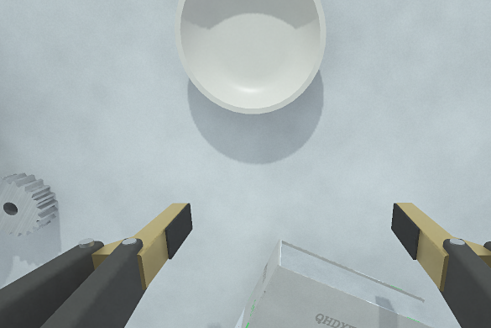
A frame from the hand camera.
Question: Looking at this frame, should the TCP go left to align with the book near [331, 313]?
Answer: No

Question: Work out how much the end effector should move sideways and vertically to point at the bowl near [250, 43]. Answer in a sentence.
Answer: Lining up the fingers on the bowl near [250, 43] means moving them 2.4 cm left and 8.5 cm up.

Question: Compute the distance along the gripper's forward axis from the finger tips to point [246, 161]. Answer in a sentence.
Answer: Looking down the gripper's axis, the fingertips are behind point [246, 161] by 5.5 cm.

